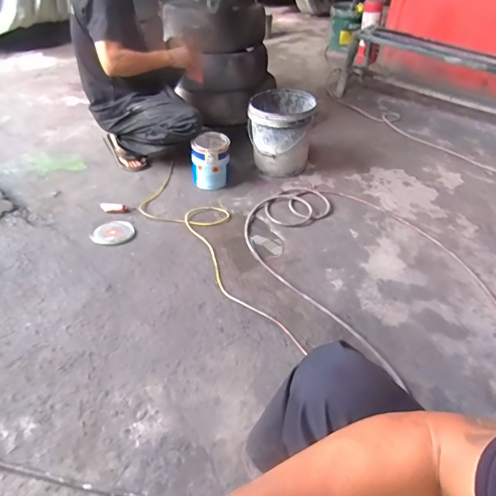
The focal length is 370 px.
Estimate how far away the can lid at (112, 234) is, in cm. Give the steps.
Endpoints: (90, 239), (134, 227)
Actual size ≈ 17.0 cm
Apparent size = √((134 − 90)² + (239 − 227)²) = 46 px
Depth = focal length × actual size ÷ apparent size = 370 × 17.0 ÷ 46 = 136.7 cm
